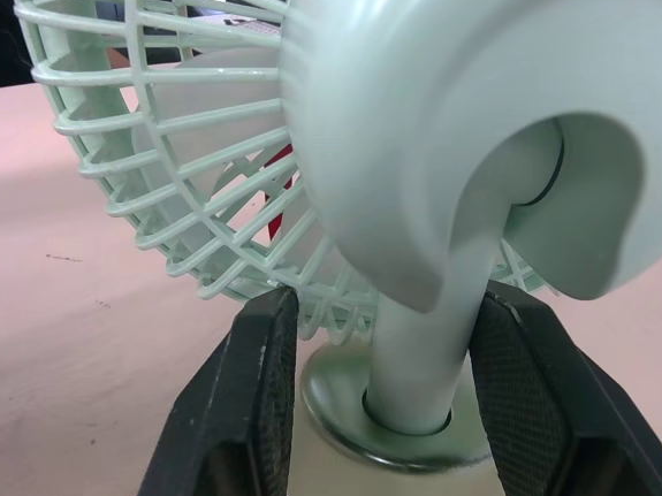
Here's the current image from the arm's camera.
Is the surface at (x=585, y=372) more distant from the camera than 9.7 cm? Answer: no
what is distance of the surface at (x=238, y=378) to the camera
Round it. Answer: approx. 7 cm
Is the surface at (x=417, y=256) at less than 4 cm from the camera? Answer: no
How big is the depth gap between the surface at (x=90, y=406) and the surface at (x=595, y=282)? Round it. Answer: approx. 15 cm
